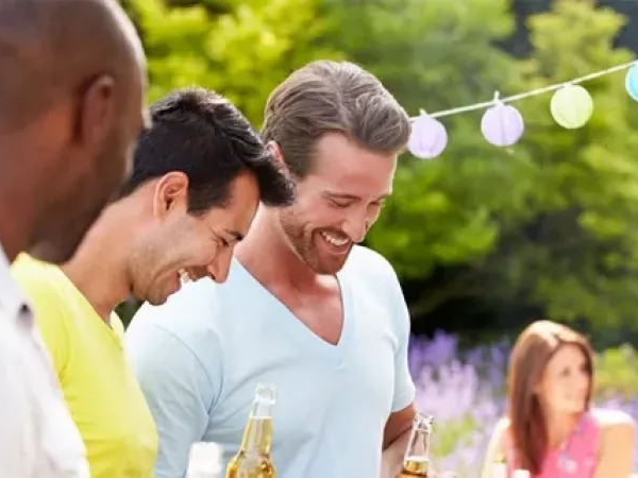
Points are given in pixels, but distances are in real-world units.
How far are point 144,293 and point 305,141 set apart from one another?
0.62m

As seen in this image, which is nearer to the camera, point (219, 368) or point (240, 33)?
point (219, 368)

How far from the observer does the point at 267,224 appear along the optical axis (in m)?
3.38

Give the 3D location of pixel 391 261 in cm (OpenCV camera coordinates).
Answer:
(26, 8, 913)

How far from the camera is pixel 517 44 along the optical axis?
30.6 ft

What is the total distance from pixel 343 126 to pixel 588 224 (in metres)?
6.02

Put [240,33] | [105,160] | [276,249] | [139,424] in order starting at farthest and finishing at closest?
1. [240,33]
2. [276,249]
3. [139,424]
4. [105,160]

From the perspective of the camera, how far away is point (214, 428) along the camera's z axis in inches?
121

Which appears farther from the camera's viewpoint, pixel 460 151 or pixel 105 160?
pixel 460 151

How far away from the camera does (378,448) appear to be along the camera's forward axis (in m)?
3.38

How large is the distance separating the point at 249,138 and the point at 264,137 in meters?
0.57

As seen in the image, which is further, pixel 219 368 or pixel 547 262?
pixel 547 262

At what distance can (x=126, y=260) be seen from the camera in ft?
9.06

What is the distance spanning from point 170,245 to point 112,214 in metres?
0.08

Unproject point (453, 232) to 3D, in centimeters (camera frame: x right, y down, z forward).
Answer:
(48, -2, 907)

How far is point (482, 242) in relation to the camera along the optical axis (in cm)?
899

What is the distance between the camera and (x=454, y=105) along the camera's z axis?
8772 mm

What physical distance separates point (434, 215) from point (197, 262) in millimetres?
6136

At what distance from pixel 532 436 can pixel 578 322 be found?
335cm

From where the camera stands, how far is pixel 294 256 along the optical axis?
11.2 ft

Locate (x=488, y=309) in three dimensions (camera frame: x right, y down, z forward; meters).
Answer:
(0.62, 0.26, 9.26)

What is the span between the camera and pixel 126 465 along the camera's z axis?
8.51ft

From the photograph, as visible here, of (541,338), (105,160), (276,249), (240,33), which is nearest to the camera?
(105,160)
